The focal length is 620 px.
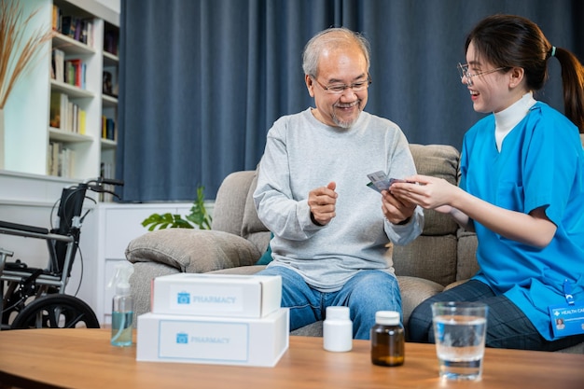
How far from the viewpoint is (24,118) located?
388cm

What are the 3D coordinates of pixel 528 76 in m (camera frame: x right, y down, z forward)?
(0.63, -0.31, 1.63)

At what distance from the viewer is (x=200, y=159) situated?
405 centimetres

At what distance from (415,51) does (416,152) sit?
124 centimetres

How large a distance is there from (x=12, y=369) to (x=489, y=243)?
1158 mm

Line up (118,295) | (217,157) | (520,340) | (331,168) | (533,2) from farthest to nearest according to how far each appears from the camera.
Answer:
(217,157) → (533,2) → (331,168) → (520,340) → (118,295)

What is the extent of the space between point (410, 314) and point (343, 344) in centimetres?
66

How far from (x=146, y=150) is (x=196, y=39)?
2.67 feet

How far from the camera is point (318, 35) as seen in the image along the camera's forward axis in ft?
6.22

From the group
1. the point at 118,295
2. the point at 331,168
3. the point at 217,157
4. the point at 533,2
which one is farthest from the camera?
the point at 217,157

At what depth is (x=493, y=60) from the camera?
1613 mm

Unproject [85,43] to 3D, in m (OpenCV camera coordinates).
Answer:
(-1.40, -1.02, 4.18)

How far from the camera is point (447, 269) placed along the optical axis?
2242mm

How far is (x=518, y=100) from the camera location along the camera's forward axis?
5.39 ft

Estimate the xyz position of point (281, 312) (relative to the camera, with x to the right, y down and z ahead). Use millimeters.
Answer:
(-19, 210, 1096)

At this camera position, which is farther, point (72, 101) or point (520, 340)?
point (72, 101)

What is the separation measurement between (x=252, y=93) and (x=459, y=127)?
1.27 m

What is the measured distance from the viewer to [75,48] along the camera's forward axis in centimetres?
408

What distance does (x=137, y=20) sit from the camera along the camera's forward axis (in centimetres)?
428

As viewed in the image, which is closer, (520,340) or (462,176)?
(520,340)

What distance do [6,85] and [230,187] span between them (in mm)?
1968

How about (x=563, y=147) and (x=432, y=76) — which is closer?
(x=563, y=147)

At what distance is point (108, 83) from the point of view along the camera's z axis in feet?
14.5
